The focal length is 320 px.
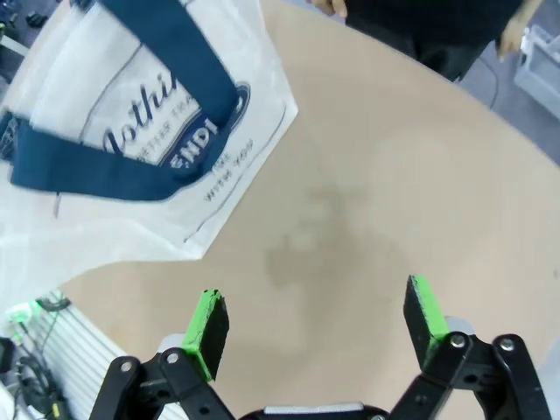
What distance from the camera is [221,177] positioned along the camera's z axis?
0.34m

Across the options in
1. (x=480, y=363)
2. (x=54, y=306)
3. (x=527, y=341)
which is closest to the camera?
(x=480, y=363)

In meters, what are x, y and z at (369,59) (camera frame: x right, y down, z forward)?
(0.125, -0.221, 0.398)

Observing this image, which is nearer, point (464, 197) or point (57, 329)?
point (464, 197)

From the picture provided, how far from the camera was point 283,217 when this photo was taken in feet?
1.32

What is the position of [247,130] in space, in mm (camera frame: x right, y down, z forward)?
(-36, -91, 327)

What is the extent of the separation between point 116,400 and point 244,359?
36.0cm

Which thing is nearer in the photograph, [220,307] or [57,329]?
[220,307]

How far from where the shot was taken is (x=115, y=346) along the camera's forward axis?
0.45 metres

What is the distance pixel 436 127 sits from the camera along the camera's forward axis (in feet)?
1.25

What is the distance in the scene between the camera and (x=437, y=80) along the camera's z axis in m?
0.38

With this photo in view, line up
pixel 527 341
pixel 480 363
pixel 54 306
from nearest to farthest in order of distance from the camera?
pixel 480 363 → pixel 527 341 → pixel 54 306

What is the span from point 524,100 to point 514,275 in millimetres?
1283

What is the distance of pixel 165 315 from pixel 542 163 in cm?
60.8

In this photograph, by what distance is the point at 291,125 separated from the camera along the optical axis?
0.41 metres

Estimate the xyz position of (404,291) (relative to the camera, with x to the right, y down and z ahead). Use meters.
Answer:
(0.160, 0.098, 0.381)

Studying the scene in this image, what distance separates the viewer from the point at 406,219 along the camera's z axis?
384 millimetres

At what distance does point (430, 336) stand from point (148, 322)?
0.43 metres

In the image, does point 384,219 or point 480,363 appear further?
point 384,219

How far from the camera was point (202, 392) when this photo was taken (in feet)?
0.26

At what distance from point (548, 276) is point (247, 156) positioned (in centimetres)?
47.2

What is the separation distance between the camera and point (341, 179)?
396 mm

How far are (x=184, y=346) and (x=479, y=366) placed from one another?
102 mm
